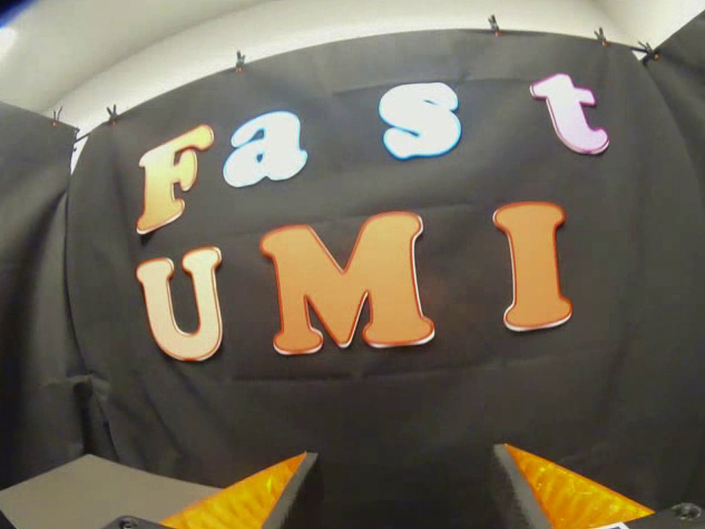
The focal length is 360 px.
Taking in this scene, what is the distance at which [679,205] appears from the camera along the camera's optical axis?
2.151 feet

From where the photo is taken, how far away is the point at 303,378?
2.588 ft

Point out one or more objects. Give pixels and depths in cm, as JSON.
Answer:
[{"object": "black cloth wall", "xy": [685, 339], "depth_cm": 61.7}]

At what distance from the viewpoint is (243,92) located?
0.949 meters

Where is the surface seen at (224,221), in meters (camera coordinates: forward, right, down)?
(0.888, -0.334, -0.134)

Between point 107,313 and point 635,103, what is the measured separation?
1775mm

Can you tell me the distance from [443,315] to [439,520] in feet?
2.099

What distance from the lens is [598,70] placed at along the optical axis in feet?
2.440

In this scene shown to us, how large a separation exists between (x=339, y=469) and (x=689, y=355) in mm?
1011

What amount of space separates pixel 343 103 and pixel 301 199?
332 mm

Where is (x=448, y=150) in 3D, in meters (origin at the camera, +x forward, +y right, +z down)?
(0.800, 0.218, -0.317)

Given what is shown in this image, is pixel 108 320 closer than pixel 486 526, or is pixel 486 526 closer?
pixel 486 526

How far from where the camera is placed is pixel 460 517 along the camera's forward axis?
2.209ft

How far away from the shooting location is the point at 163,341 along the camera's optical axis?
88.5cm

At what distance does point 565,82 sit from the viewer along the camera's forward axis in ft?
2.483

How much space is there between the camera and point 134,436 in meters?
0.882

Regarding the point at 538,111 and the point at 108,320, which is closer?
the point at 538,111

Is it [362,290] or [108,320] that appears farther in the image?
[108,320]
